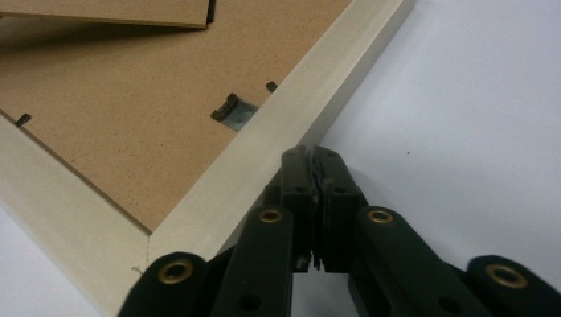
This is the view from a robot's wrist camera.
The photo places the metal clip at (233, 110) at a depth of 11.1 centimetres.
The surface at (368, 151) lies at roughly 12.1 centimetres from the camera.
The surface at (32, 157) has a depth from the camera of 10.7 centimetres.
